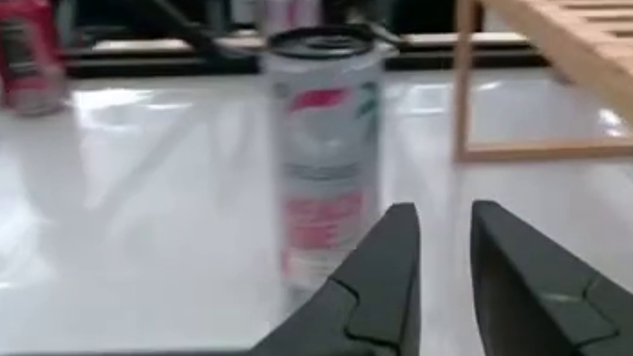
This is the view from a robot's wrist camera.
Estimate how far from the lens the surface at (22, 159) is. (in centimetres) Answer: ~54.8 centimeters.
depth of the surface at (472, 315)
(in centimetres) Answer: ~33.2 centimeters.
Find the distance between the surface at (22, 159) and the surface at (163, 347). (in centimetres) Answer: ~30.2 centimeters.
